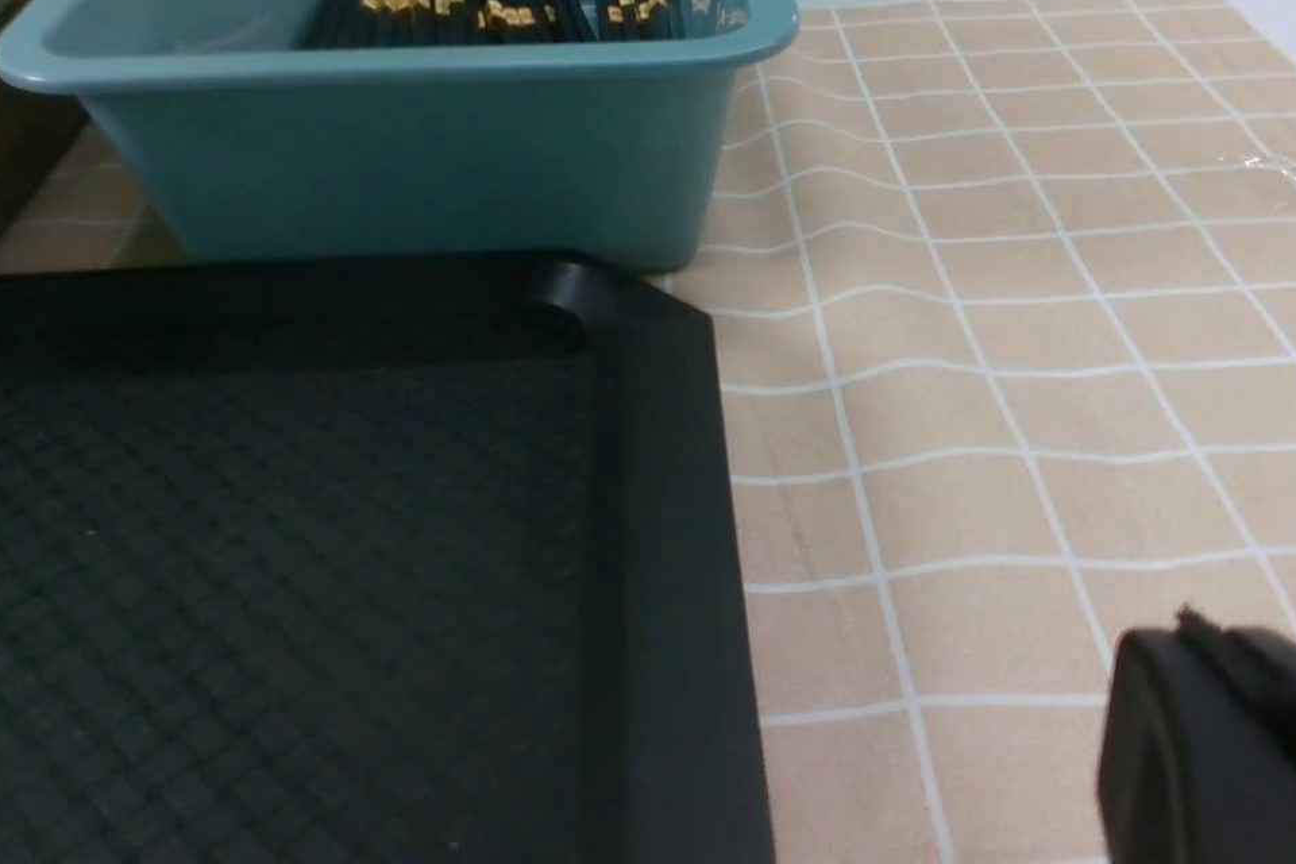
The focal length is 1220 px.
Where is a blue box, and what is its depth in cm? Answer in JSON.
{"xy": [401, 164], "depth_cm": 37.0}
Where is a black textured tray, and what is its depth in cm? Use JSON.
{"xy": [199, 542], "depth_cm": 31.5}
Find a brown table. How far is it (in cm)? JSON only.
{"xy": [1079, 363], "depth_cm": 37.8}
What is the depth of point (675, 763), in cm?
23.2
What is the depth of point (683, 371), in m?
0.325
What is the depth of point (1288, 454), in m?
0.347
